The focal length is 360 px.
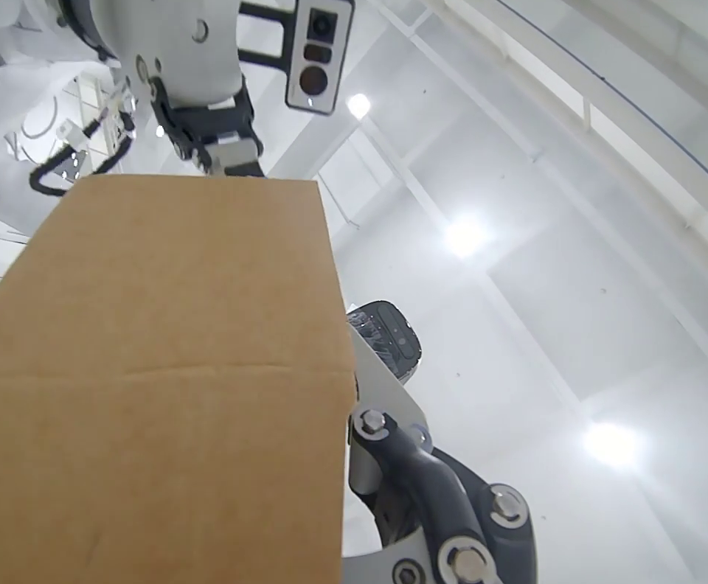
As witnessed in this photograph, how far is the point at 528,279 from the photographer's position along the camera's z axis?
6.182 metres

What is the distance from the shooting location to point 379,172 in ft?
26.623

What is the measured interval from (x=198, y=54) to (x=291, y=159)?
32.533ft

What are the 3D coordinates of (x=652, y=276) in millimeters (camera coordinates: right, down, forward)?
(4309, -227, 5195)

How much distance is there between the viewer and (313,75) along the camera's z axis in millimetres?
233

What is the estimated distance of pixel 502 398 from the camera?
6.207 meters

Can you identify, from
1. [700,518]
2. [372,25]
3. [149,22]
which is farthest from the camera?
[372,25]

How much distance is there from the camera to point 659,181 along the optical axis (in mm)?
4660

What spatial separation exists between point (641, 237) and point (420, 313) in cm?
362.4

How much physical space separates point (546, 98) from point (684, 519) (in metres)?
6.662

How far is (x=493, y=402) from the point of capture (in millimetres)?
6273

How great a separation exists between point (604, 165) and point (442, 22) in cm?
437.4

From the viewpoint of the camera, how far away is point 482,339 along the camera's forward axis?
647.5cm

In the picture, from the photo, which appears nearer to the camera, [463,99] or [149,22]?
[149,22]

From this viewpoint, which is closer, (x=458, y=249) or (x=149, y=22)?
(x=149, y=22)

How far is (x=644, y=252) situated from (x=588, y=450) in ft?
10.342

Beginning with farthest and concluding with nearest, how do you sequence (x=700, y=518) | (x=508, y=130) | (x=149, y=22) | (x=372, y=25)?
1. (x=372, y=25)
2. (x=508, y=130)
3. (x=700, y=518)
4. (x=149, y=22)

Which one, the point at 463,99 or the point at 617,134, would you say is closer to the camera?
the point at 617,134

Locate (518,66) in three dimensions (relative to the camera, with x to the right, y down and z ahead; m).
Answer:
(2.641, -3.628, 6.046)

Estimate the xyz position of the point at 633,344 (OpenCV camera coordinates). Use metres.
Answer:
(4.162, 0.775, 5.280)

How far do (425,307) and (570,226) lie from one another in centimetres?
274.7

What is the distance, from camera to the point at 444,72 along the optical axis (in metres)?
7.371

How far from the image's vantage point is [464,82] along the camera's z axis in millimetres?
7049
